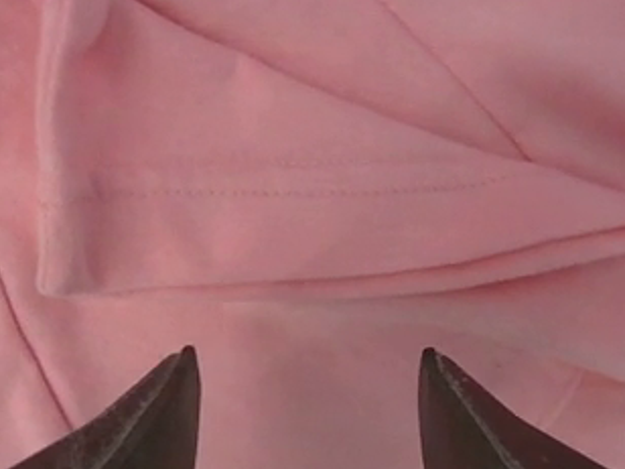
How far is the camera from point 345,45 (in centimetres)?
17.4

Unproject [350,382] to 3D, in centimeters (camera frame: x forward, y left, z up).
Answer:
(19.2, -0.9, -3.6)

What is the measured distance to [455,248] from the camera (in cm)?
17.8

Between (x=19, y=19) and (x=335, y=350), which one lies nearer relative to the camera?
(x=19, y=19)

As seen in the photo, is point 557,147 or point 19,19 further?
point 557,147

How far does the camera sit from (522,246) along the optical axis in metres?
0.178

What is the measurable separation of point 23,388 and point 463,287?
0.103 meters

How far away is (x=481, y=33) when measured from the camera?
178 mm

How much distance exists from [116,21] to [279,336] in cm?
7.8

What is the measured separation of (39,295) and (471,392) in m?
0.101

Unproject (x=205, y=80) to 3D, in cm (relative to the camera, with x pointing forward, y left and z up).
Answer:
(17.1, 2.3, 3.3)

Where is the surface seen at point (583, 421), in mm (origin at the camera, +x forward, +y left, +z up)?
(204, -71, -49)

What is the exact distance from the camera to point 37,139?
16.6 centimetres

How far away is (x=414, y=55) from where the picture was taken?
17.7 cm

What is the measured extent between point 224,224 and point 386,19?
0.057m

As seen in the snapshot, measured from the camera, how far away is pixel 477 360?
0.196 metres

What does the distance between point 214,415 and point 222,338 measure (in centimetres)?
2.0

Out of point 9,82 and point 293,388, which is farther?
point 293,388

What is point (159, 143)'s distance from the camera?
0.172 meters

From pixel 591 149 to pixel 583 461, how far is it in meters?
0.110

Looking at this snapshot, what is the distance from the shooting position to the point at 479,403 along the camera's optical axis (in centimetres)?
11.8
